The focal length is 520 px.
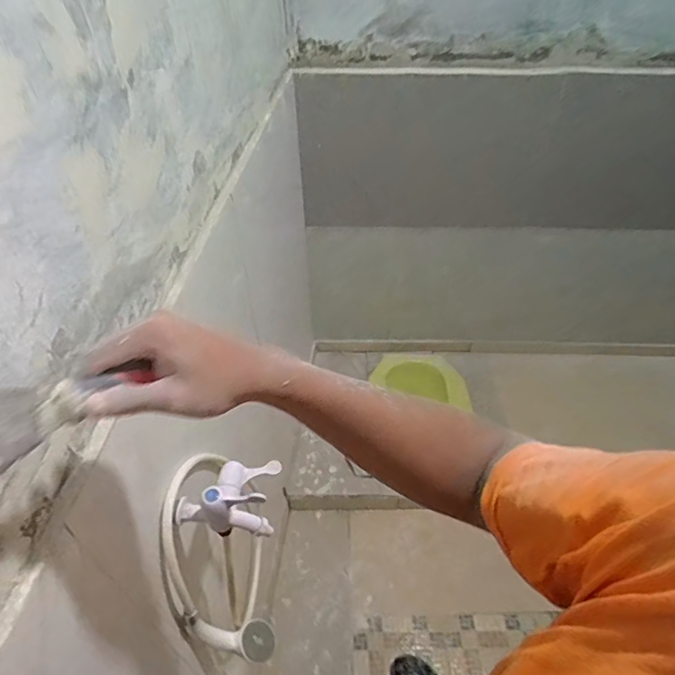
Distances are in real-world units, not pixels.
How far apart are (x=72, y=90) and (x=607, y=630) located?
57.2cm

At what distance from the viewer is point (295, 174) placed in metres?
1.48

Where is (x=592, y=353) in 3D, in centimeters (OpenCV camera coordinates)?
(102.0, 6.4, 206.9)

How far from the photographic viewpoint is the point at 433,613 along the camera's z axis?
1.64 m

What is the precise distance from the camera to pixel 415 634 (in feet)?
4.71

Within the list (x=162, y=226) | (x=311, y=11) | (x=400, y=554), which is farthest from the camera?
(x=400, y=554)

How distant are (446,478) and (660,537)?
22.3cm

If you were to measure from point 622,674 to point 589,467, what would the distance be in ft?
0.42

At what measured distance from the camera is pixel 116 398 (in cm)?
37.3

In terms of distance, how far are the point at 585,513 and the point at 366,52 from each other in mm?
1318

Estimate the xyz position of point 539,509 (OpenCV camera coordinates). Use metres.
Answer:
(0.131, 0.111, 0.336)

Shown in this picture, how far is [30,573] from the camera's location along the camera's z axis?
0.45 m

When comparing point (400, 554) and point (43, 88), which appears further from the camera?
point (400, 554)

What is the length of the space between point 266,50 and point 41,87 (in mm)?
805

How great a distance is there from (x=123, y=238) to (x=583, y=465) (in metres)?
0.51

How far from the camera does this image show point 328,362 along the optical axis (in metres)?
1.91

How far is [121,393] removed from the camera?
375mm

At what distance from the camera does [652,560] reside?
243 mm

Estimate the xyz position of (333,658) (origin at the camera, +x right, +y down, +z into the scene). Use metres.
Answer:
(-0.012, 0.848, 1.368)

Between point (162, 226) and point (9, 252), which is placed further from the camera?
point (162, 226)

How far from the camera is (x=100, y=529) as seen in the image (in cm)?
55.0

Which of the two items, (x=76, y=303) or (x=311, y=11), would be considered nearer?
(x=76, y=303)

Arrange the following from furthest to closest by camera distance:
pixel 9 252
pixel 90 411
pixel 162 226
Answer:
pixel 162 226
pixel 9 252
pixel 90 411
